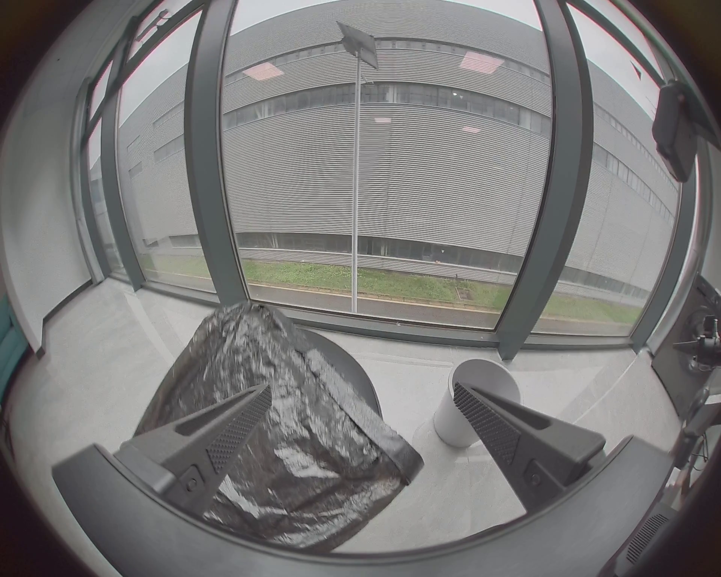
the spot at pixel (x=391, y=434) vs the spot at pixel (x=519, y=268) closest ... The spot at pixel (x=391, y=434)
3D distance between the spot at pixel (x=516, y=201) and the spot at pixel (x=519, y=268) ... 289 mm
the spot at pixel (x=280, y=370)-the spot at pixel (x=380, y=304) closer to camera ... The spot at pixel (x=280, y=370)
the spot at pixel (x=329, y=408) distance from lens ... 196 mm
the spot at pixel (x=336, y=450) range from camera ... 157 mm
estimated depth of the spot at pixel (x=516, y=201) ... 574 mm
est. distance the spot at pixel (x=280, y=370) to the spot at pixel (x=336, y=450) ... 115 mm
